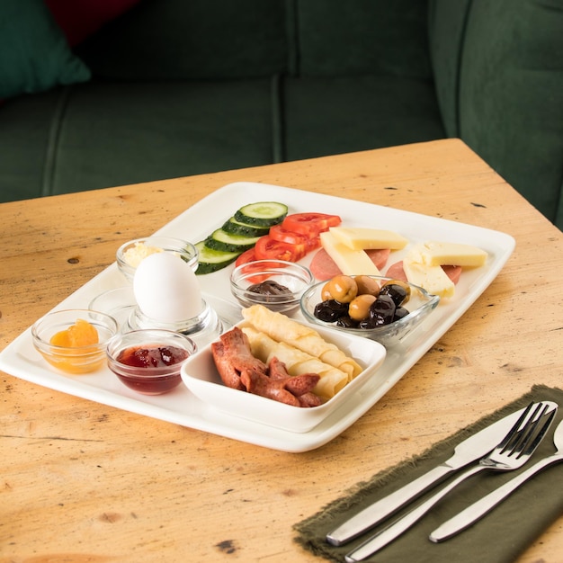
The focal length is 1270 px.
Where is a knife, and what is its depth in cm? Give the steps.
Pixel: (424, 480)
Edge pixels: (331, 543), (523, 410)
Apparent size = √((523 − 331)² + (543 − 410)²) = 234 px
True size ≈ 14.6 cm
Depth = focal length × true size / apparent size = 1270 × 14.6 / 234 = 79.2 cm
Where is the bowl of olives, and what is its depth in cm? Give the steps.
Pixel: (369, 306)
Edge pixels: (300, 302), (432, 309)
Apparent size = √((432 − 300)² + (309 − 302)²) = 132 px
True size ≈ 9.8 cm
Depth = focal length × true size / apparent size = 1270 × 9.8 / 132 = 94.3 cm
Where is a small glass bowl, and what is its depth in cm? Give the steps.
Pixel: (383, 332)
Edge pixels: (302, 310), (426, 316)
Apparent size = √((426 − 302)² + (316 − 310)²) = 124 px
True size ≈ 9.2 cm
Depth = focal length × true size / apparent size = 1270 × 9.2 / 124 = 94.2 cm
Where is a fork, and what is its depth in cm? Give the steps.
Pixel: (492, 461)
Edge pixels: (348, 562), (555, 413)
Apparent size = √((555 − 348)² + (562 − 413)²) = 255 px
True size ≈ 16.5 cm
Depth = focal length × true size / apparent size = 1270 × 16.5 / 255 = 82.2 cm
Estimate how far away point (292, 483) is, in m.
0.817
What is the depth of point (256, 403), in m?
0.835
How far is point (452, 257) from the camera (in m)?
1.055
